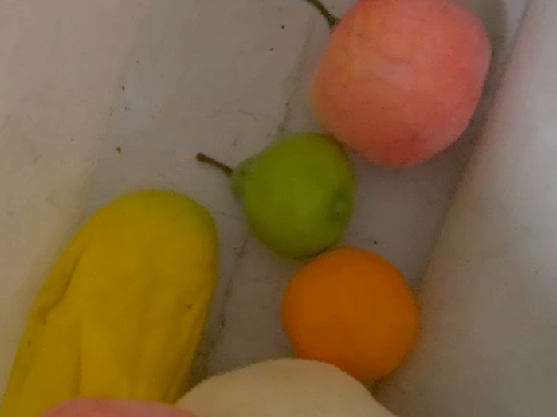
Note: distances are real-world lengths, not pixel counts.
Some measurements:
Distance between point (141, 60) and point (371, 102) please About 7.3 cm
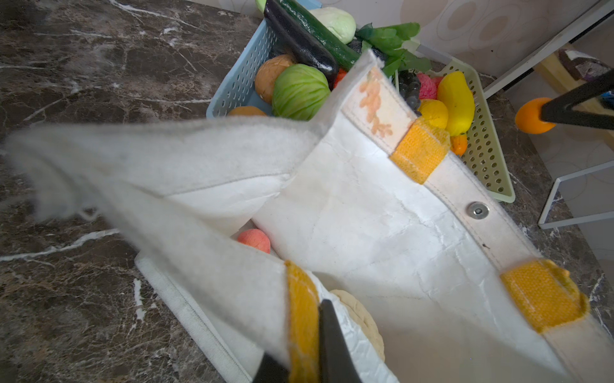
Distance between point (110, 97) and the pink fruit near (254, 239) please About 27.0 cm
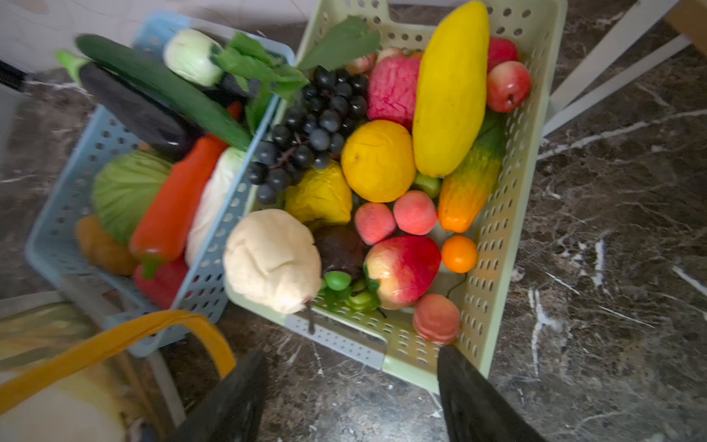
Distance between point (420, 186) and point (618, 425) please About 24.7 cm
